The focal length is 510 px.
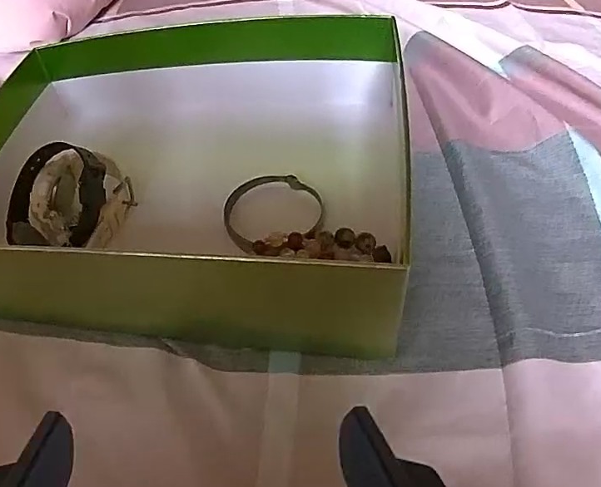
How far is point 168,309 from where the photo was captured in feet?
0.735

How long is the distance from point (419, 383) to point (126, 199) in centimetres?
20.8

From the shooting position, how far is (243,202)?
0.312 metres

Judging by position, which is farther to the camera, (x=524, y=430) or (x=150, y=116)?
(x=150, y=116)

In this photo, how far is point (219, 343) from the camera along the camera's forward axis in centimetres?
24.6

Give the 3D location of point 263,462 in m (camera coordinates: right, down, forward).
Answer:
(-0.014, 0.096, 0.210)

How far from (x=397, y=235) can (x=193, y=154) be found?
15.2 cm

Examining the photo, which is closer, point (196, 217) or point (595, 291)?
point (595, 291)

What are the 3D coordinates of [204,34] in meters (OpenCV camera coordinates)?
(-0.061, -0.146, 0.331)

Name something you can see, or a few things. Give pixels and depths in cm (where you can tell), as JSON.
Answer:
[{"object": "green box", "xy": [151, 299], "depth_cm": 21.8}, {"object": "dark strap", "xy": [91, 212], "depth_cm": 27.8}, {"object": "thin metal bangle", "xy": [272, 203]}, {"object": "beaded bracelet", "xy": [320, 243]}]

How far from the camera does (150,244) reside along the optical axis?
11.64 inches

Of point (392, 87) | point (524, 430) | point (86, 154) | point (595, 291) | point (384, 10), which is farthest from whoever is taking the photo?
point (384, 10)

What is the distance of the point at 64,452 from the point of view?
0.098 metres

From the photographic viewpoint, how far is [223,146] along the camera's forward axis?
1.142 ft

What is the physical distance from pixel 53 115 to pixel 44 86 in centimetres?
2.6

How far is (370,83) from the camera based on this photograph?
34.4 cm

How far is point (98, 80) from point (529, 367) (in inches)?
13.92

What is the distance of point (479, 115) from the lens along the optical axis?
345 millimetres
